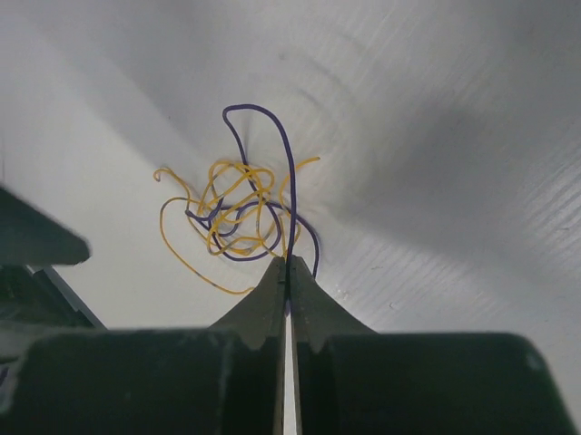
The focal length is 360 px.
1. How far back from the lens is the spot at pixel (133, 126)? Use a full sentence.
From where the picture was taken, the spot at pixel (133, 126) is about 22.5 cm away.
2. How far back from the lens is the spot at pixel (172, 144)? Use a full sentence.
From where the picture was taken, the spot at pixel (172, 144) is about 21.4 cm away.
3. How far back from the lens is the spot at pixel (131, 163)? Use a full sentence.
From where the picture was taken, the spot at pixel (131, 163) is about 23.9 cm away.
4. How far back from the lens is the spot at pixel (267, 213)? Use a full sentence.
From where the picture was taken, the spot at pixel (267, 213) is about 19.4 cm away.
5. How far back from the lens is the spot at pixel (103, 159)? Use a full sentence.
From where the picture was taken, the spot at pixel (103, 159) is about 25.3 cm away.
6. How far back from the lens is the spot at pixel (518, 68)? Use a full sentence.
From where the picture was taken, the spot at pixel (518, 68) is about 12.0 cm away.
7. Estimate how far from the lens the spot at pixel (375, 138) is. Use a full sentence.
Measured from the camera, the spot at pixel (375, 138) is 15.2 cm away.
